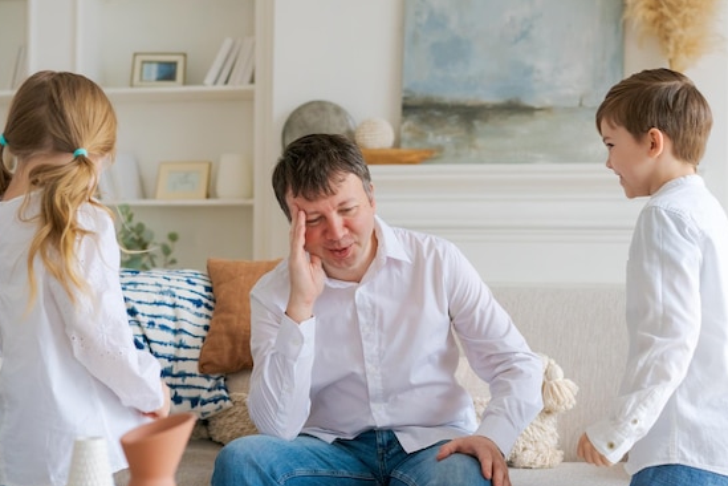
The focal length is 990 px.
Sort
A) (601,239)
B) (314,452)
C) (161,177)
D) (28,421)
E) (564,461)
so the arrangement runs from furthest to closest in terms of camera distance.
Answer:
(161,177) → (601,239) → (564,461) → (314,452) → (28,421)

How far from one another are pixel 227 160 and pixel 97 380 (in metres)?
2.60

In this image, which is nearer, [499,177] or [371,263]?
[371,263]

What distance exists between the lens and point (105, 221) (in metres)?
1.76

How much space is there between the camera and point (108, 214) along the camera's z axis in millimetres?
1781

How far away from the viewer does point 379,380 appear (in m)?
2.13

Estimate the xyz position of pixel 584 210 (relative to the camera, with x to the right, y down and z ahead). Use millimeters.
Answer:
(828, -122, 3733)

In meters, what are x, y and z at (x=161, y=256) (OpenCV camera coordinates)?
(-0.91, 0.06, 4.47)

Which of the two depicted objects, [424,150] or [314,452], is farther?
[424,150]

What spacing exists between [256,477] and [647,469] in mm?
734

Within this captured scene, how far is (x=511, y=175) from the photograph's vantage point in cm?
374

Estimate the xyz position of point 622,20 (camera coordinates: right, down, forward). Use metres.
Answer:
(0.99, -0.85, 3.80)

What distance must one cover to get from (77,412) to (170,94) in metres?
2.91

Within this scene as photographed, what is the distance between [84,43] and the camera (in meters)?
4.46

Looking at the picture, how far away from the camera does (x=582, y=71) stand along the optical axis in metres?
3.82

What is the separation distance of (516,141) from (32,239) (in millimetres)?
2467

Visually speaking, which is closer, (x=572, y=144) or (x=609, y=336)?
(x=609, y=336)

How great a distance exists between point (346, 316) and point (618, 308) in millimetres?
872

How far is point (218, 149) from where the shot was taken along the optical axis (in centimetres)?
453

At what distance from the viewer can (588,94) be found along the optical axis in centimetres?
381

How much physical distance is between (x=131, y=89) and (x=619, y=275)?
2234 mm

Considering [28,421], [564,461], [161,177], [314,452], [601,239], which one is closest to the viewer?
[28,421]

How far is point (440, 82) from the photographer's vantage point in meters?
3.93
